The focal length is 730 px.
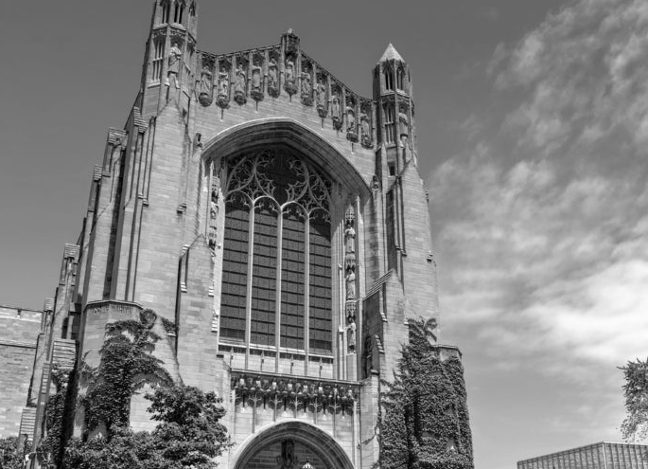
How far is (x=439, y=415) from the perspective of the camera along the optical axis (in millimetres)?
31879

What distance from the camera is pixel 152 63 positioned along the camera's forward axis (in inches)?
1415

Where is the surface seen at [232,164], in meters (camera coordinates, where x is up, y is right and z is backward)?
(3.47, -4.55, -37.20)

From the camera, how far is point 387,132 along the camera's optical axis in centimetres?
3993

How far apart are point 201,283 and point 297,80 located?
13.8m

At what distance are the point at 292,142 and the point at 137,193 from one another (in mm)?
9553

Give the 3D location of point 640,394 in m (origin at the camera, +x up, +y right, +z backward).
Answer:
(-8.10, 16.08, -36.07)

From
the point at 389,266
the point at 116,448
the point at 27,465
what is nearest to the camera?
the point at 116,448

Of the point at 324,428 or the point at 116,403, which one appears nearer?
the point at 116,403

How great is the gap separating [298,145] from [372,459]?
16.5 m

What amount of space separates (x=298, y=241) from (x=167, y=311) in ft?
30.8

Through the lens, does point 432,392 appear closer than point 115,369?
No

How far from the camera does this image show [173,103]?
34296 mm

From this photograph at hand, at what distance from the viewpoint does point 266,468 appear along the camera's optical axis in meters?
30.2

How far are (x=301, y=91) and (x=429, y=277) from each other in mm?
11915

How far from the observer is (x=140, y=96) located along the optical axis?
118 feet

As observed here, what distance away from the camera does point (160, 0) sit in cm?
3771

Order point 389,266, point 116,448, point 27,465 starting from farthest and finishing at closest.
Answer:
point 389,266 > point 27,465 > point 116,448

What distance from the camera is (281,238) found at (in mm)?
36575

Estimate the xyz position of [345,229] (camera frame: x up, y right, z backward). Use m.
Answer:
(0.23, 1.12, -37.69)

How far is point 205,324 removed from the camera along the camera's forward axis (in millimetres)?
30004

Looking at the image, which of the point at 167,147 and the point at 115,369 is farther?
the point at 167,147

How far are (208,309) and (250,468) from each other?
22.1 feet
